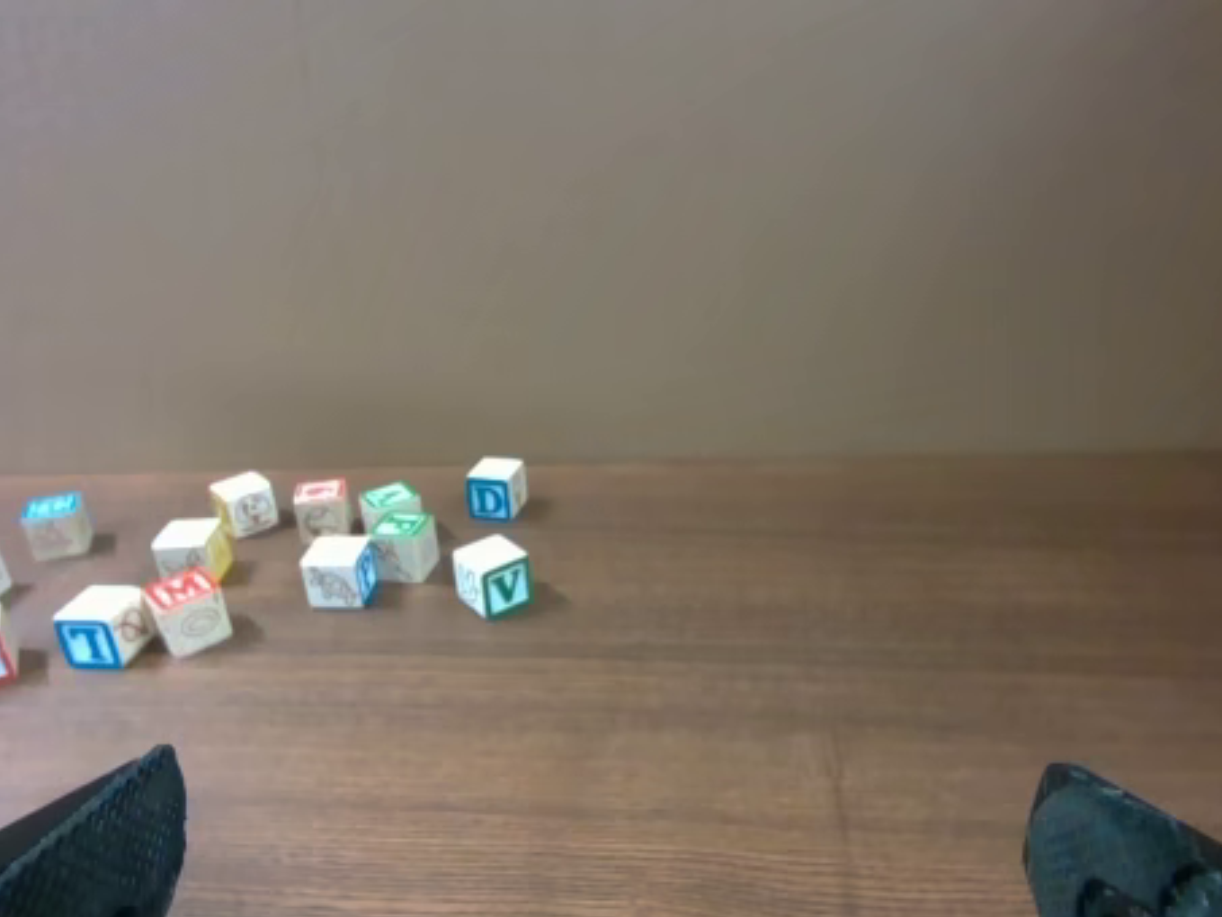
Q: Using depth, how far is the green-faced cube at [492, 565] from the blue-edged cube at [497, 494]? Give it in cm. Round it. Write numbers in words.
A: Ten centimetres
Q: Quick check: width of the green-faced cube at [492, 565]? Give it in cm. Round it. Write numbers in words.
A: Four centimetres
Q: The blue-edged cube at [497, 494] is how far from the camera? Give it in cm. Round it. Write numbers in words.
A: Fifty-five centimetres
Q: Find the distance between the green-faced cube at [492, 565] and the camera. Give it in cm. Round it. Write numbers in words.
A: Forty-five centimetres
